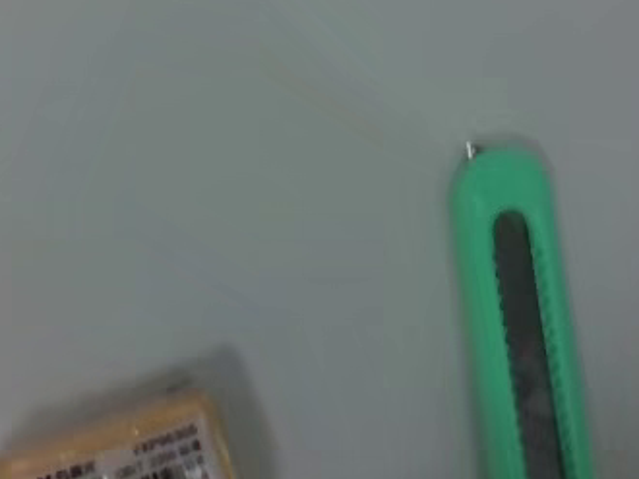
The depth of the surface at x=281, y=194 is 17.8 cm.
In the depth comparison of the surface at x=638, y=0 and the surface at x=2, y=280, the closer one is the surface at x=2, y=280.
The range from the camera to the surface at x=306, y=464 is 17.9 cm.
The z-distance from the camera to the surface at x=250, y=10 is 17.7 cm.
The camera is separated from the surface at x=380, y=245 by 18.2 cm.
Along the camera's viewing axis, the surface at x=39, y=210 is 16.9 cm out.
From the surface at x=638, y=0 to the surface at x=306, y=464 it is 9.2 cm.
